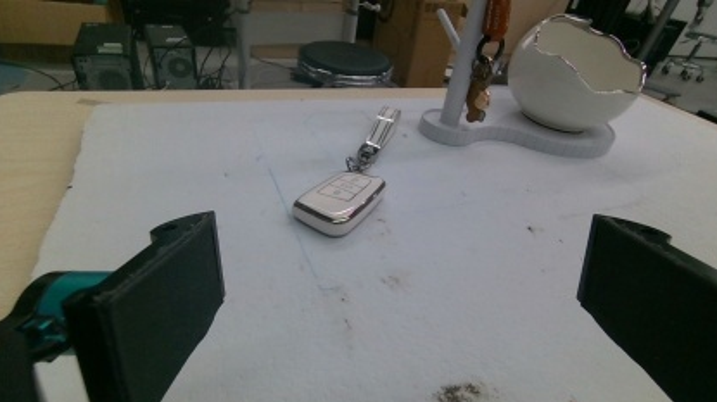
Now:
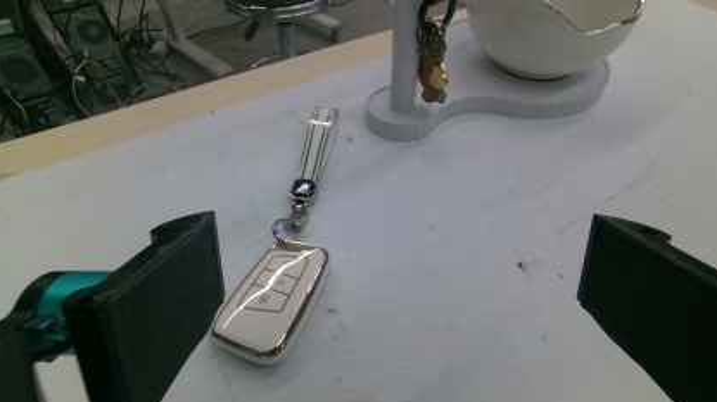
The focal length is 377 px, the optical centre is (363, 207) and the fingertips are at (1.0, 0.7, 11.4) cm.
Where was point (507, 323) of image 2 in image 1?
[515, 256]
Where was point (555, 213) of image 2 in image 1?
[561, 207]
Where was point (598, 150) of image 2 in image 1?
[600, 182]
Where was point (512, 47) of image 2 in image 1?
[540, 98]
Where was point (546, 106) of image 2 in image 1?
[562, 145]
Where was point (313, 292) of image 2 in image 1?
[374, 198]
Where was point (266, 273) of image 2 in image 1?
[340, 181]
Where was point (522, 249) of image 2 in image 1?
[532, 220]
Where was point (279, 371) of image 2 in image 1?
[338, 242]
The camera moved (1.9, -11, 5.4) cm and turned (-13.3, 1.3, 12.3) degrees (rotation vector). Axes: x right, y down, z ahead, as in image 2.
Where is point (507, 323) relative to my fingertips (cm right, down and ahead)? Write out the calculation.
Same point in image 1: (515, 256)
Lens distortion: small
With the camera's turn undone = (515, 256) rotated by (13.3, -1.3, -12.3) degrees = (504, 136)
Parallax in y = 136 - 323 = -187 px
Pixels from centre = 136 - 207 = -71 px
Depth = (focal length * move down - pixels from centre * move ahead) / parallax = (377 * (-11) - (-71) * 5.4) / (-187) = (-4147 - (-383.4)) / (-187) = -3763.6 / (-187) = 20.1 cm
Right of the camera = (x - centre x) * depth / focal length = (507 - 363) * 20.1 / 377 = 7.7 cm
Down from the camera = (y - centre y) * depth / focal length = (323 - 207) * 20.1 / 377 = 6.2 cm
From the fingertips = (right, down, depth) - fingertips = (7.7, 6.2, 20.1) - (1.0, 0.7, 11.4) = (6.7, 5.5, 8.7) cm
Between the fingers? no
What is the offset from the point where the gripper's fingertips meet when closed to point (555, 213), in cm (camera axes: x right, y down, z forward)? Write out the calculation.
Same point in image 1: (561, 207)
Lens distortion: small
With the camera's turn undone = (561, 207) rotated by (13.3, -1.3, -12.3) degrees = (544, 76)
Parallax in y = 76 - 213 = -137 px
Pixels from centre = 76 - 207 = -131 px
Depth = (focal length * move down - pixels from centre * move ahead) / parallax = (377 * (-11) - (-131) * 5.4) / (-137) = (-4147 - (-707.4)) / (-137) = -3439.6 / (-137) = 25.1 cm
Right of the camera = (x - centre x) * depth / focal length = (555 - 363) * 25.1 / 377 = 12.8 cm
Down from the camera = (y - centre y) * depth / focal length = (213 - 207) * 25.1 / 377 = 0.4 cm
From the fingertips = (right, down, depth) - fingertips = (12.8, 0.4, 25.1) - (1.0, 0.7, 11.4) = (11.8, -0.3, 13.7) cm
Between the fingers? no
